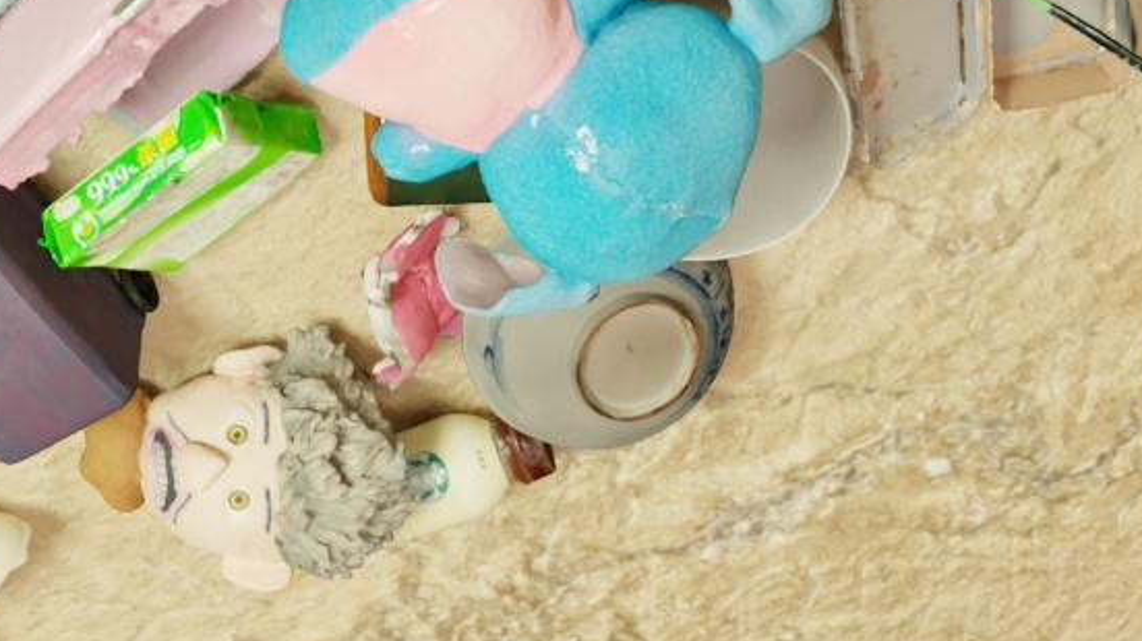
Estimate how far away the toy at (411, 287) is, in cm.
93.7
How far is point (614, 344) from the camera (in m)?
0.91
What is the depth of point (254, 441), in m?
0.92
